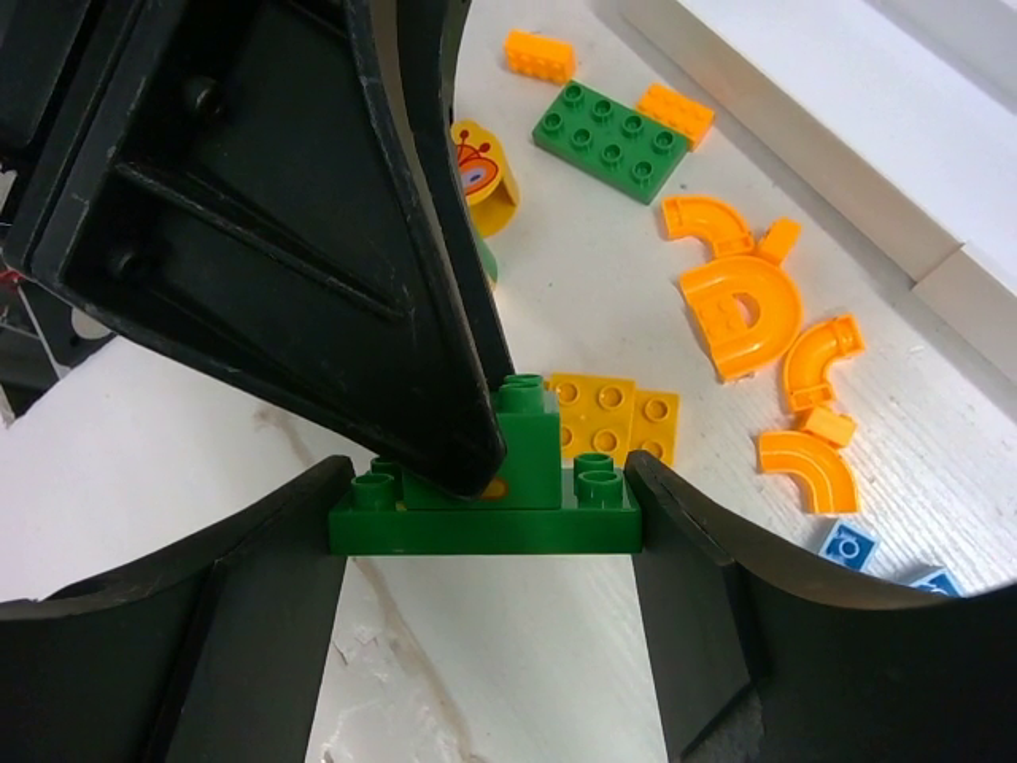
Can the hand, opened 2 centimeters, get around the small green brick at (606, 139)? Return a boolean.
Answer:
False
